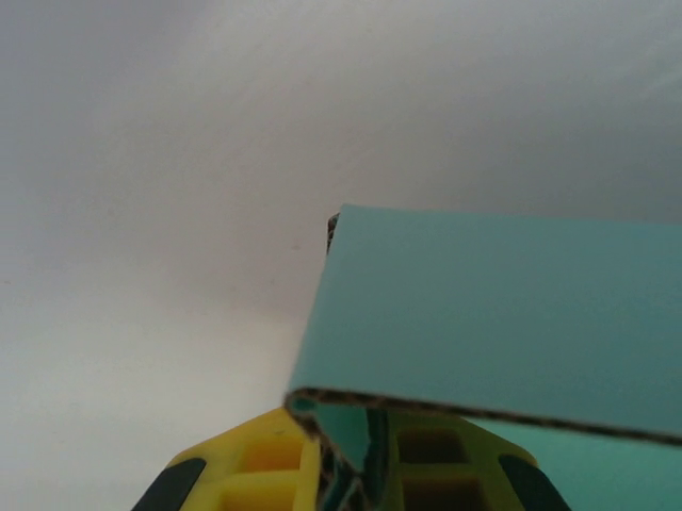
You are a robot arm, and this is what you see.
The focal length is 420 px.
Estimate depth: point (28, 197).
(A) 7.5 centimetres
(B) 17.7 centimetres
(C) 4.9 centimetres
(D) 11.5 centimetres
D
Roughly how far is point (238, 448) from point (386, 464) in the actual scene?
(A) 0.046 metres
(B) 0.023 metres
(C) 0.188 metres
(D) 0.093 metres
B
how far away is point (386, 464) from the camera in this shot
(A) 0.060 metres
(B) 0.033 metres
A
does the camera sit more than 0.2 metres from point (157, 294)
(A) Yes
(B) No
B
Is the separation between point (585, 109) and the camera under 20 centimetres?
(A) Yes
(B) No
A
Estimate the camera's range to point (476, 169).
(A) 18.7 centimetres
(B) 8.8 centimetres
B
